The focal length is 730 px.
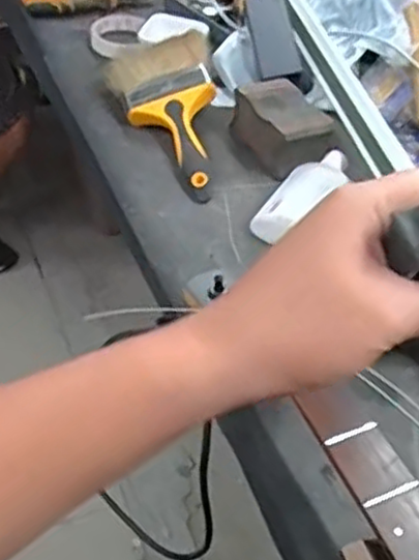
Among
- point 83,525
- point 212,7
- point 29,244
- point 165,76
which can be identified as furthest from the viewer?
point 29,244

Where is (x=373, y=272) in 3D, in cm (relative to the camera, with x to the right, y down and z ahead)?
(7.2, -0.3, 32.3)

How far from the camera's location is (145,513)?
4.022ft

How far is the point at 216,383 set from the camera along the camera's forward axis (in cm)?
32.6

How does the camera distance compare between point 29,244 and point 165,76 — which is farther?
point 29,244

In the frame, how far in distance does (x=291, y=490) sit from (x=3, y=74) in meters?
1.055

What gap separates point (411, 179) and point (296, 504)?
27.1cm

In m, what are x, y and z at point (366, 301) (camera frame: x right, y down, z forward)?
(0.068, 0.009, 0.318)

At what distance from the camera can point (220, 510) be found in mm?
1249

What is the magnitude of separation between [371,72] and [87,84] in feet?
1.118

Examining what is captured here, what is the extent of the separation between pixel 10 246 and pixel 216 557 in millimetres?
903

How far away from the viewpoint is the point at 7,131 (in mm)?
1364

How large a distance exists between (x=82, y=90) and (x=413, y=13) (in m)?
0.408

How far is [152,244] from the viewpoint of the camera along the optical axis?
28.42 inches

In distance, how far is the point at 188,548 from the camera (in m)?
1.249

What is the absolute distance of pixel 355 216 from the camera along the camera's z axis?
329 mm

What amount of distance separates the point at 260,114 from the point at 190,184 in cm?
10.7

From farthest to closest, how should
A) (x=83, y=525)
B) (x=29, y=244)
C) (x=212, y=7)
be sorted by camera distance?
(x=29, y=244) → (x=83, y=525) → (x=212, y=7)

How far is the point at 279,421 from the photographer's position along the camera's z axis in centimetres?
55.1

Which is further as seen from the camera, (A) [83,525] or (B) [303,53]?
(A) [83,525]

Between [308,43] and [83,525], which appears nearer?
[308,43]

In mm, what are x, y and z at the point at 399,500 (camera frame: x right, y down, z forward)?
(115, 133, 441)

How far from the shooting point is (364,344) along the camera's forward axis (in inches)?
12.72
